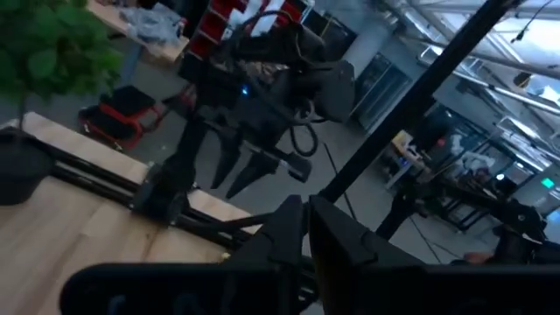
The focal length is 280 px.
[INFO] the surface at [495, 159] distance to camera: 502 centimeters.
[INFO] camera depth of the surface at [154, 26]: 191 centimeters.
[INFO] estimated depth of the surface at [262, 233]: 7 centimeters.
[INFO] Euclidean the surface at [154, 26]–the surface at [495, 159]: 570 centimeters.
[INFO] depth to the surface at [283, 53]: 43 centimeters.
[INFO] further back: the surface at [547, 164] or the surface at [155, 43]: The surface at [547, 164].
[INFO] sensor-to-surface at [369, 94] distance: 547 centimeters.
